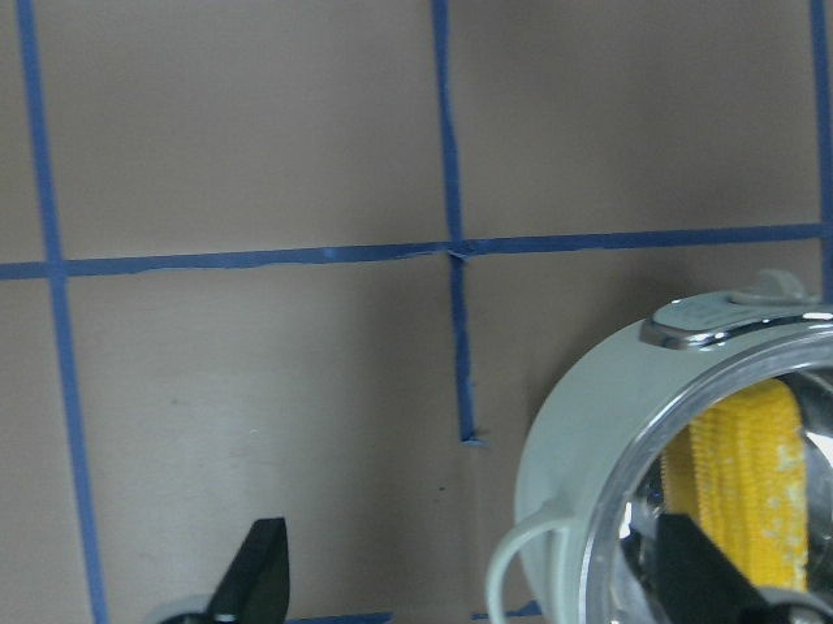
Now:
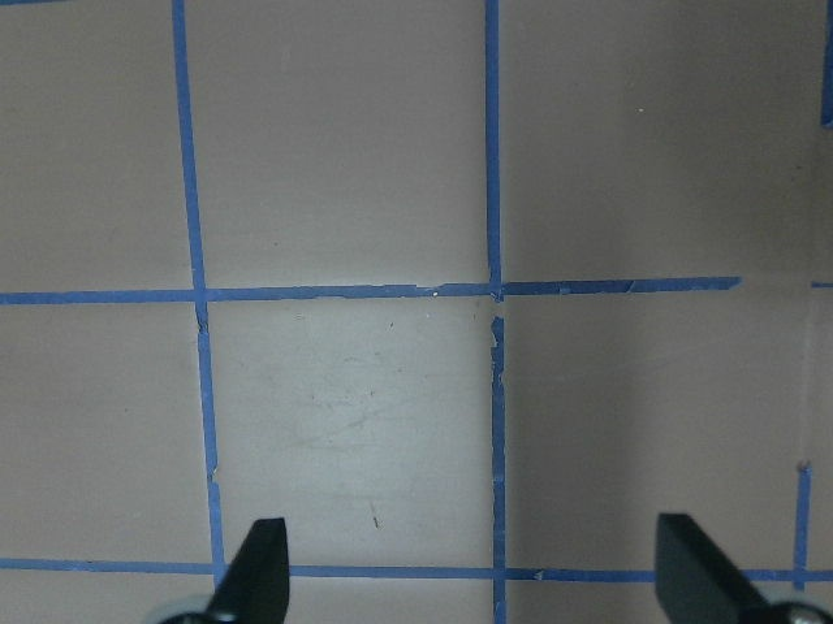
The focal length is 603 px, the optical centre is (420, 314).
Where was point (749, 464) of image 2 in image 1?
out of view
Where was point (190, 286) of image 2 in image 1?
out of view
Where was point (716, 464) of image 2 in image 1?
out of view
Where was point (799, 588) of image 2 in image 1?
out of view
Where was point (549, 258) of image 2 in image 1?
hidden
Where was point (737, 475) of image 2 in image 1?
out of view
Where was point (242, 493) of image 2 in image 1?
out of view
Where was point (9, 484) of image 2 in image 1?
out of view
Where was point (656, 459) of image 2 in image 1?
out of view
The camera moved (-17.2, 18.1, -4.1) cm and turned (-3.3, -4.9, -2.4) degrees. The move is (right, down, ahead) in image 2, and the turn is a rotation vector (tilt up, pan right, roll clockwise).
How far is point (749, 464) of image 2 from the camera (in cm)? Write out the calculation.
Match in image 1: out of view, so can't triangulate
Depth by eye: about 47.6 cm
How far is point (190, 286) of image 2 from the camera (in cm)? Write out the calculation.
Match in image 1: out of view, so can't triangulate
Depth by eye: about 48.9 cm
